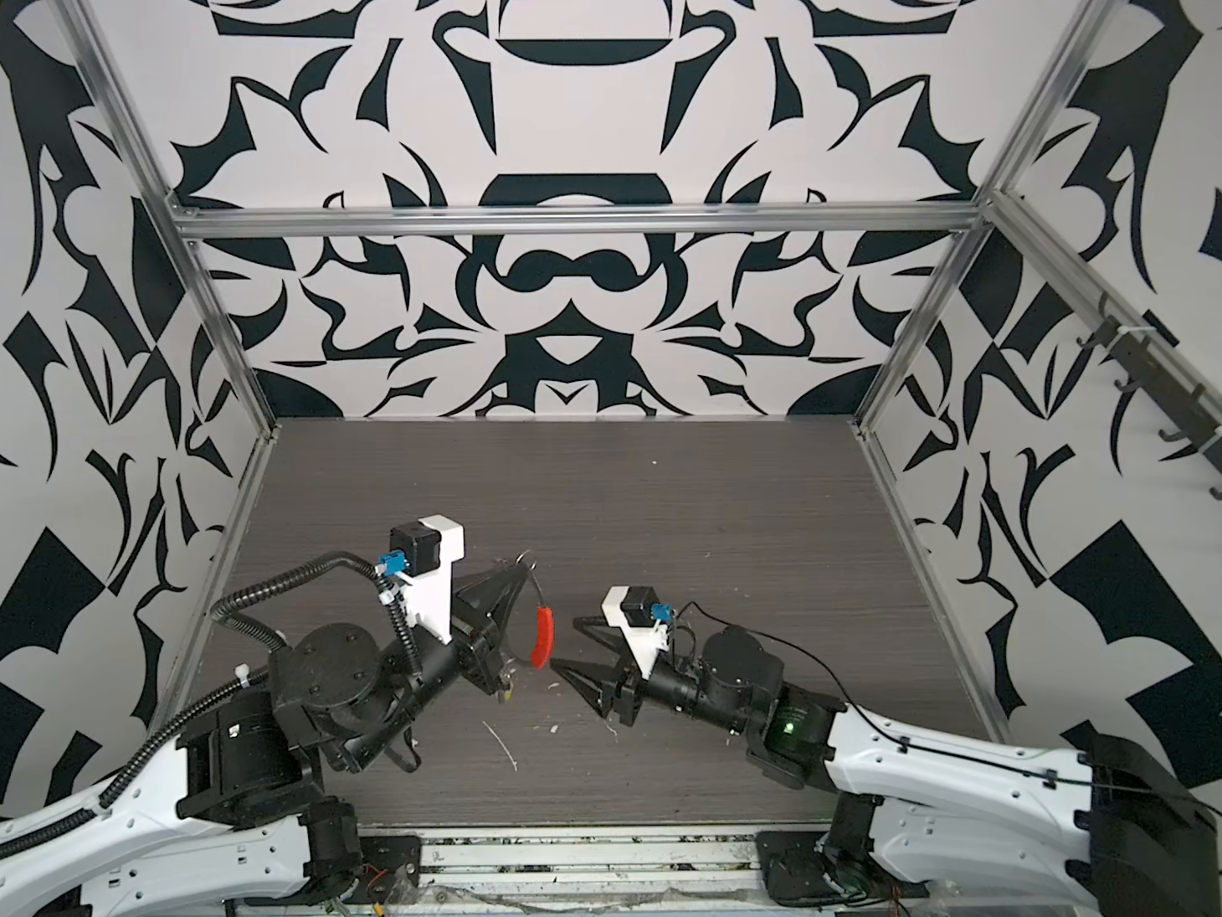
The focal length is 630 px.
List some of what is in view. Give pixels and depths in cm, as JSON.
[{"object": "aluminium base rail", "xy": [464, 863], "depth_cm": 76.3}, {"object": "aluminium horizontal frame bar", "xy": [637, 218], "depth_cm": 93.2}]
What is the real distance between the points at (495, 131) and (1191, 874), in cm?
100.4
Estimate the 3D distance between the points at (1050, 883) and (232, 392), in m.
1.275
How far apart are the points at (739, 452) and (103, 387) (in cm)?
104.3
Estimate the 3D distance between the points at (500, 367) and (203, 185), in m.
0.536
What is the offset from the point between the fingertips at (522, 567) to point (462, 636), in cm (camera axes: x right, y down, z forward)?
-4.3, 4.0, -9.0
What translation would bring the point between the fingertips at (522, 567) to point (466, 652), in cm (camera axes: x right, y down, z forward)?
-4.0, 5.3, -8.5
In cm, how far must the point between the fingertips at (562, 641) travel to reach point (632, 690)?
11.2
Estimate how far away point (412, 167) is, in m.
0.906
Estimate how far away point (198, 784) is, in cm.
42.2
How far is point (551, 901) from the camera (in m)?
0.735
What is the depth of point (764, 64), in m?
0.807
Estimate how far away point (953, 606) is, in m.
1.028
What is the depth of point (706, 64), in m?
0.811
